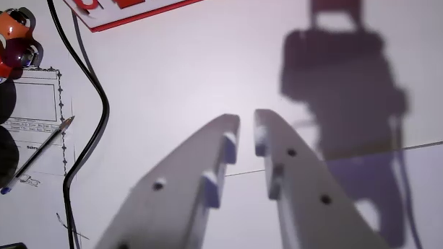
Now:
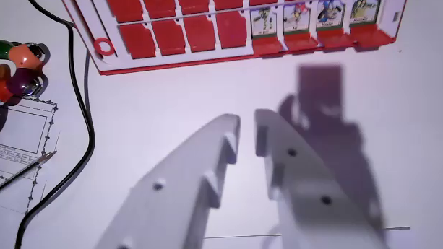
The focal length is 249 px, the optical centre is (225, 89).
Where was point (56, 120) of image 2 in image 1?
[64, 86]
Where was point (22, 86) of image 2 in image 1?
[18, 58]
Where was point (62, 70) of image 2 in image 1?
[52, 33]
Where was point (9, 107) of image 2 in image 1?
[14, 81]
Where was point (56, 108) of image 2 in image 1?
[59, 74]
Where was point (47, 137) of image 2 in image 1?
[61, 104]
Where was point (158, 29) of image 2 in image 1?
out of view
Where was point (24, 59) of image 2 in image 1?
[11, 28]
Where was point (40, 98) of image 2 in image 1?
[41, 67]
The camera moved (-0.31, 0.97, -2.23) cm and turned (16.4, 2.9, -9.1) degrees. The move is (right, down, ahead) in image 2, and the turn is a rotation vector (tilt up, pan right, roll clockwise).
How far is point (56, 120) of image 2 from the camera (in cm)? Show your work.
Same point in image 1: (64, 86)
Lens distortion: small
Corrected for the turn = (64, 86) rotated by (-16.4, -2.9, 9.1) degrees = (38, 131)
Shift in x = 38 - 56 = -18 px
Pixels from centre = 38 - 225 = -187 px
Depth = (focal length * move right - pixels from centre * move ahead) / shift = (249 * (-0.31) - (-187) * (-2.23)) / (-18) = (-77.19 - 417.01) / (-18) = -494.2 / (-18) = 27.5 cm
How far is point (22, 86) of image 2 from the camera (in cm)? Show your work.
Same point in image 1: (18, 58)
Lens distortion: small
Corrected for the turn = (18, 58) rotated by (-16.4, -2.9, 9.1) degrees = (1, 95)
Shift in x = 1 - 22 = -21 px
Pixels from centre = 1 - 225 = -224 px
Depth = (focal length * move right - pixels from centre * move ahead) / shift = (249 * (-0.31) - (-224) * (-2.23)) / (-21) = (-77.19 - 499.52) / (-21) = -576.71 / (-21) = 27.5 cm
